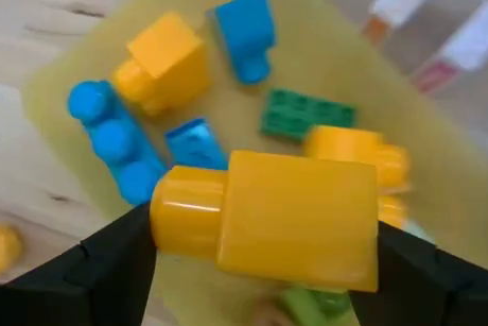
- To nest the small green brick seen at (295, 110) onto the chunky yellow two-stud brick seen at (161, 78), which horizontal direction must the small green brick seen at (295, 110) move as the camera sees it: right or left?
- Left.
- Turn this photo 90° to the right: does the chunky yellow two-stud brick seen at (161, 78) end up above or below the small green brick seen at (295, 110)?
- Above.
